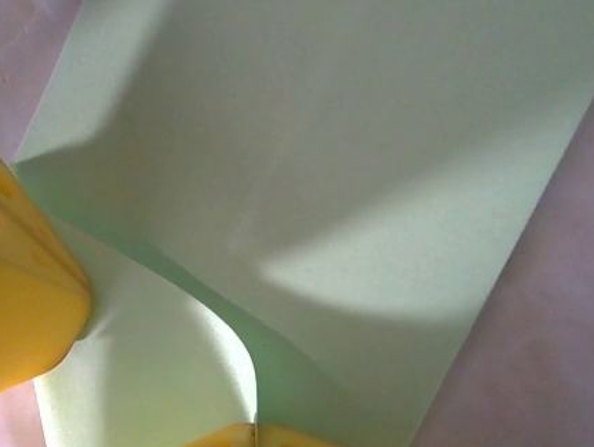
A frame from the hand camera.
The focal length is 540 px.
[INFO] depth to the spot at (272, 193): 99 mm.
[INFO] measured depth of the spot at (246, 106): 102 mm.
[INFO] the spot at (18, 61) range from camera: 119 mm.
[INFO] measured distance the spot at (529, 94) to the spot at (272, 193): 45 mm.
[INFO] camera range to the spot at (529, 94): 90 mm.
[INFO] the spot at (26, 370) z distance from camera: 86 mm.
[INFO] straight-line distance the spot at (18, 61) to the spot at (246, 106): 58 mm.
